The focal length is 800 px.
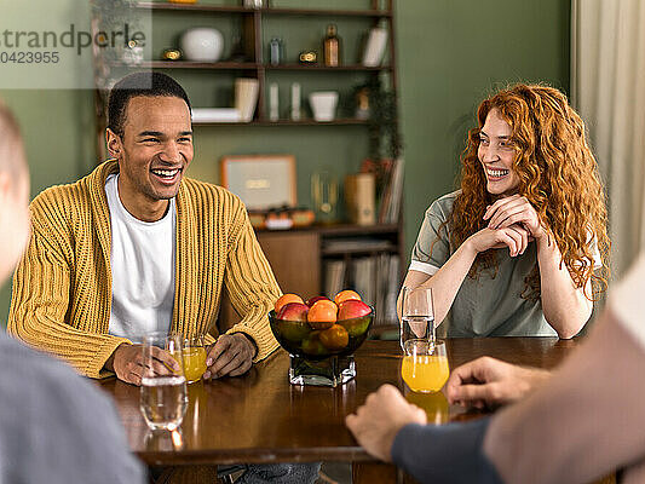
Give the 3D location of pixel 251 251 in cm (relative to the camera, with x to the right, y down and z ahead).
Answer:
(-20, 3, 223)

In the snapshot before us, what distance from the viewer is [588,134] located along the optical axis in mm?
4030

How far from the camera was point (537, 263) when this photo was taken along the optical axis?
85.1 inches

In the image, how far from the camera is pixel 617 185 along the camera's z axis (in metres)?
3.75

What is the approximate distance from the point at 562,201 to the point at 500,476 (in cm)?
127

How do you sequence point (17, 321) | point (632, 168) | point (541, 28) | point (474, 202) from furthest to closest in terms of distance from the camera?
point (541, 28) > point (632, 168) > point (474, 202) > point (17, 321)

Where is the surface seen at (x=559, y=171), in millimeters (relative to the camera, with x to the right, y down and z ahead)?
(645, -192, 2164)

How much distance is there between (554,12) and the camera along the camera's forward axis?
4565 mm

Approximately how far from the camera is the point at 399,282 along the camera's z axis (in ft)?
13.9

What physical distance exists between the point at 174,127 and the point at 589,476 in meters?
1.58

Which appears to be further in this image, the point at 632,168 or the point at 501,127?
the point at 632,168

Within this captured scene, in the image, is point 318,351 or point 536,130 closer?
point 318,351

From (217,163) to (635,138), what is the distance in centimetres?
207

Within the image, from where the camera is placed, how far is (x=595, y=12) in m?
4.06

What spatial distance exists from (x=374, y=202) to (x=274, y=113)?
28.9 inches

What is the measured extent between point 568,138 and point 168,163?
43.5 inches

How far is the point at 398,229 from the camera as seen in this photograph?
4222mm

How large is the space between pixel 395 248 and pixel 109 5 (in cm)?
186

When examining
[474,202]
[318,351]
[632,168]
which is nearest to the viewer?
[318,351]

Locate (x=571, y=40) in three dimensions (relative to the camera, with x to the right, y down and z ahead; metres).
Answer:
(1.37, -1.11, 4.37)

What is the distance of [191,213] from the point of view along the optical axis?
2.23 meters

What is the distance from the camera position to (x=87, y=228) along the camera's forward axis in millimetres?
2106

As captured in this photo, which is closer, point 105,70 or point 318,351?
point 318,351
